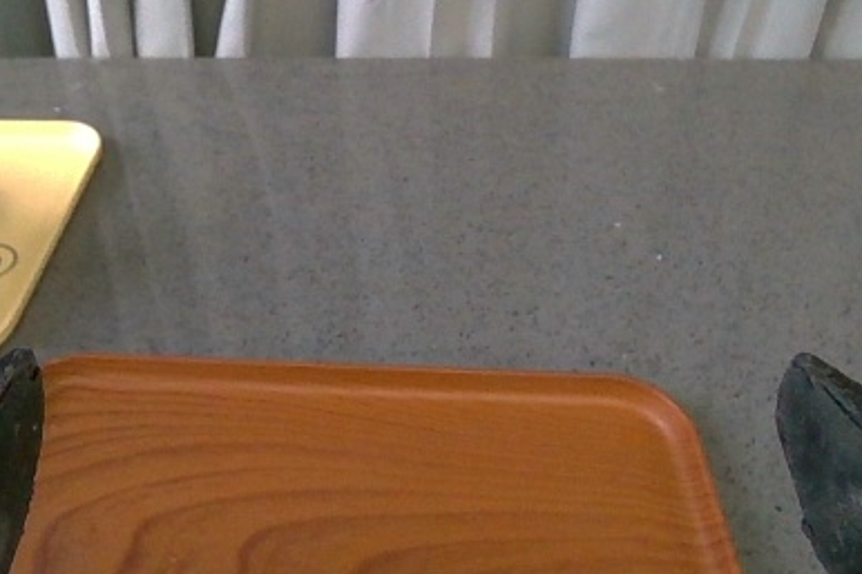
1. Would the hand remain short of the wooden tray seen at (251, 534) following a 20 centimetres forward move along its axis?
no
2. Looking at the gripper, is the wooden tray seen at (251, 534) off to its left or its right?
Left.
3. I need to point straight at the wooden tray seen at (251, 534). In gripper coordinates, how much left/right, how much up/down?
Left: 4.2 centimetres; down: 22.6 centimetres.
